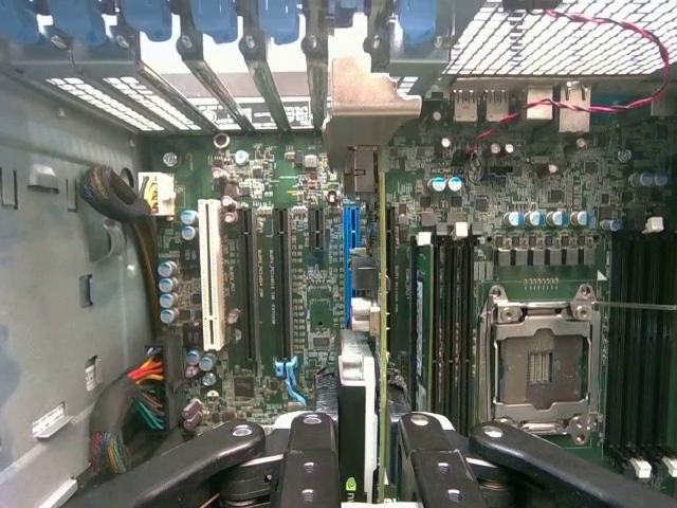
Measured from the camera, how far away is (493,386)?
25.4 cm

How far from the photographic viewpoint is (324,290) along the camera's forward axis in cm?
25.0

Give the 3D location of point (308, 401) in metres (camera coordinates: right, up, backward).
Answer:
(-0.018, -0.087, -0.254)

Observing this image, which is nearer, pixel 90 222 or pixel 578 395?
pixel 90 222

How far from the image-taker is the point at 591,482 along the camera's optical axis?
0.08 metres

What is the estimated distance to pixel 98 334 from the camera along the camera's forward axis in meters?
0.20

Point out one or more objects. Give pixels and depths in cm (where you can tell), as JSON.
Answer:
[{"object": "empty processor socket", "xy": [540, 361], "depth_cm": 25.5}, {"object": "motherboard", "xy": [529, 234], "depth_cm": 25.1}, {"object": "gpu", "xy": [365, 319]}]

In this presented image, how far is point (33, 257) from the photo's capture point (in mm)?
155

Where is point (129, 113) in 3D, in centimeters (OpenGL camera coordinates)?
(-9.8, 6.9, -19.5)

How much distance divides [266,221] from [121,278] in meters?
0.08

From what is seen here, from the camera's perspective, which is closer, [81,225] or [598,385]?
[81,225]

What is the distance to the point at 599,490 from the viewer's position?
78 mm

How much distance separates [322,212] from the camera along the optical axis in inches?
9.37

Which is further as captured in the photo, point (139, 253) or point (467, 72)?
point (139, 253)

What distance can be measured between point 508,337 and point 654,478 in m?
0.14

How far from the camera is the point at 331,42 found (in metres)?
0.14

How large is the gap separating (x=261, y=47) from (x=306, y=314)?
15.6 cm

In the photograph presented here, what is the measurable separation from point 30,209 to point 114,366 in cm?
9.3
